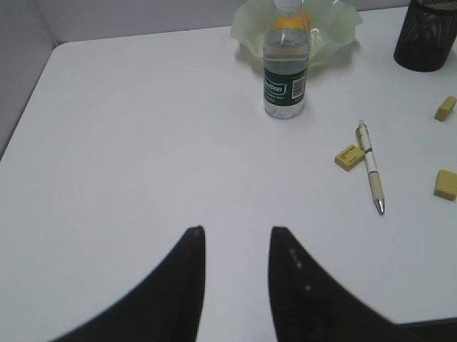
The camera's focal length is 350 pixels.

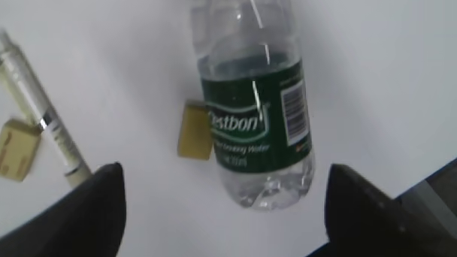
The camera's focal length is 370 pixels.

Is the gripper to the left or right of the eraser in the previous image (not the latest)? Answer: left
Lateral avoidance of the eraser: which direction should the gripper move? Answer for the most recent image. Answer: right
